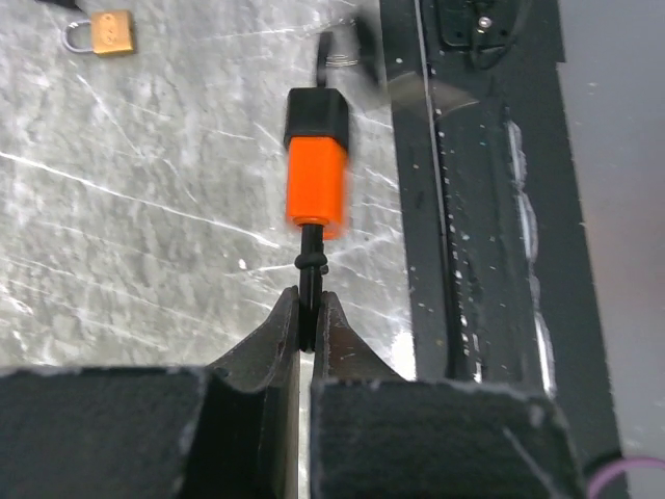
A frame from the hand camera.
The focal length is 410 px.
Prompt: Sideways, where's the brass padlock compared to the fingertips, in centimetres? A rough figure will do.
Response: left 18 cm

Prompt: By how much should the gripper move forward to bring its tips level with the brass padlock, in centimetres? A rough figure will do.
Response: 27 cm

